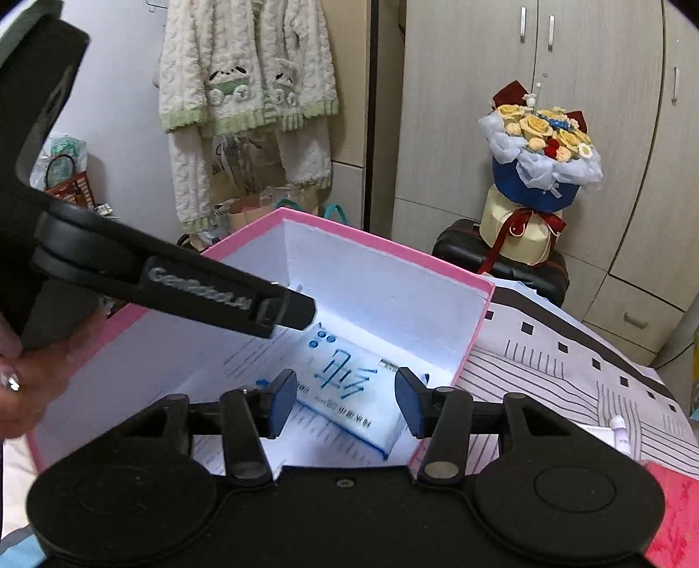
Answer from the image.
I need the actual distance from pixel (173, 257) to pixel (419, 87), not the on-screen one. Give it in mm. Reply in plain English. The segment joining pixel (173, 257) and pixel (419, 87) has a length of 913 millimeters.
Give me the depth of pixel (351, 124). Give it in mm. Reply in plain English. The camera is separated from pixel (351, 124) by 1031 millimeters.
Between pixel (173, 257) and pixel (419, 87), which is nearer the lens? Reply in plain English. In this photo, of pixel (419, 87) and pixel (173, 257), the one closer to the camera is pixel (173, 257).
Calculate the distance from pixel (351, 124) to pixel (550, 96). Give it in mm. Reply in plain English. The straight-line distance between pixel (351, 124) and pixel (550, 96) is 685 millimeters.
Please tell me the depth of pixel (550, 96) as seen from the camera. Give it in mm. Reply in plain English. The distance between the camera and pixel (550, 96) comes out to 567 millimeters.
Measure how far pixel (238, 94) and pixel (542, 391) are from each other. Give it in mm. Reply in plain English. The vector from pixel (238, 94) to pixel (542, 391) has a length of 939 millimeters.
